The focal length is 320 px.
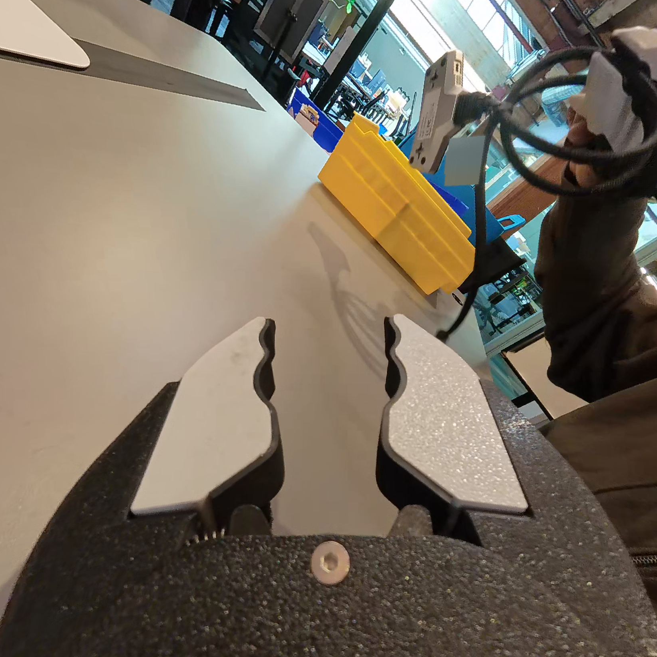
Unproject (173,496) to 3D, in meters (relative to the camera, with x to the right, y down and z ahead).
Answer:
(-0.030, 0.033, 0.062)

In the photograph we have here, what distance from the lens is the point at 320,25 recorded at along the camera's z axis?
4.48m

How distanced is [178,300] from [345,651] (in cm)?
18.9

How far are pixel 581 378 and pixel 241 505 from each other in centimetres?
55.7

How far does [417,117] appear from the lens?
16.421ft

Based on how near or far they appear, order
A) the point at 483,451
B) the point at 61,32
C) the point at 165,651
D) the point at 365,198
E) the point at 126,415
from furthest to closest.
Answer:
the point at 365,198
the point at 61,32
the point at 126,415
the point at 483,451
the point at 165,651

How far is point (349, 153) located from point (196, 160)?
25.4 centimetres

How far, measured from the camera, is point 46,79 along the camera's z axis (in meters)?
0.24

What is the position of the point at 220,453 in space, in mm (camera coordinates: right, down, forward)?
(-24, 28, 71)

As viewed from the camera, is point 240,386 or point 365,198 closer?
point 240,386

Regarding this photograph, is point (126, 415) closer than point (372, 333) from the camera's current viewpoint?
Yes

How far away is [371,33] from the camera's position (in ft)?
4.32

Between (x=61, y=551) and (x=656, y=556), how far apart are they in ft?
1.29

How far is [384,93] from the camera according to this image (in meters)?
5.14

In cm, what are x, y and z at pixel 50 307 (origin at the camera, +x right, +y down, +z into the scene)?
(-12.2, -0.9, 14.5)

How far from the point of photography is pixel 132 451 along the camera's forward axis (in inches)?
2.80

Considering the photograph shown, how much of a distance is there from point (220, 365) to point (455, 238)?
1.556ft

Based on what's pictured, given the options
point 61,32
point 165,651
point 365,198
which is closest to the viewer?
point 165,651

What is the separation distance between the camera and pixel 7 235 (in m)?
0.15

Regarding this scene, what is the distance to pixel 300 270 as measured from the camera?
313 mm

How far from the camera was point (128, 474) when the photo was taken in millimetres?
66

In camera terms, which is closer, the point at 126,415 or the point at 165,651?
the point at 165,651

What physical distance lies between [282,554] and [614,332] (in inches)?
21.11
